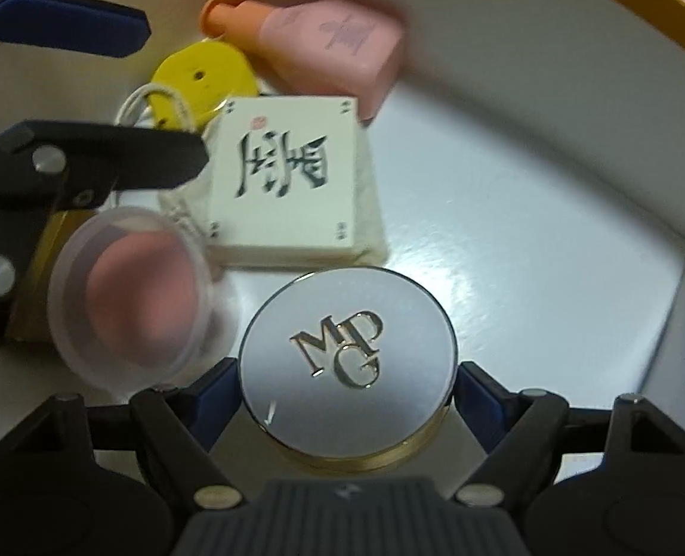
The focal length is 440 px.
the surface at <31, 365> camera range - 176 mm.
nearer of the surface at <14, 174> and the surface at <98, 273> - The surface at <14, 174>.
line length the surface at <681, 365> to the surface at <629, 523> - 154 mm.
